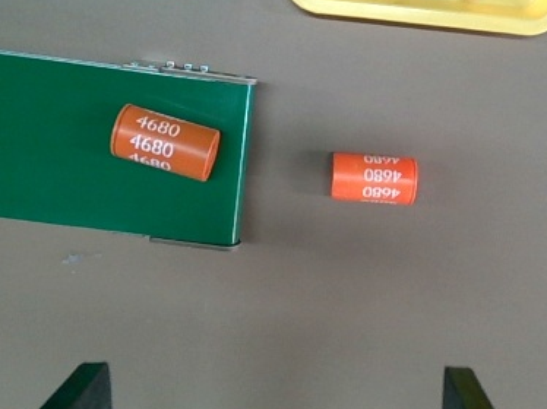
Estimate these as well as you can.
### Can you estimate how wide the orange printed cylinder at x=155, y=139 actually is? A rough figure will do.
4 cm

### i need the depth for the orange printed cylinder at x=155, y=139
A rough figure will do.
48 cm

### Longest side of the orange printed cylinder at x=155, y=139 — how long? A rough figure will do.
9 cm

